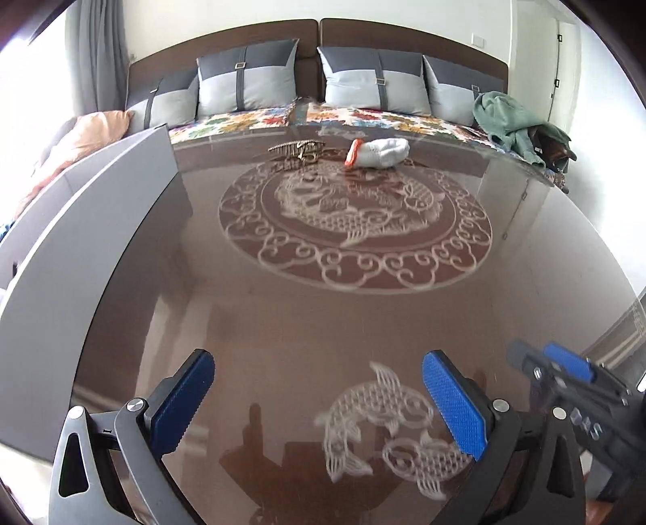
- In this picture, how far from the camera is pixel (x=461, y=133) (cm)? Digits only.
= 86.5
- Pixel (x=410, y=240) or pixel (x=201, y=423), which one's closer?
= pixel (x=201, y=423)
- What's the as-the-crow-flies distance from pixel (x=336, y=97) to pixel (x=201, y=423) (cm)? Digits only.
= 135.2
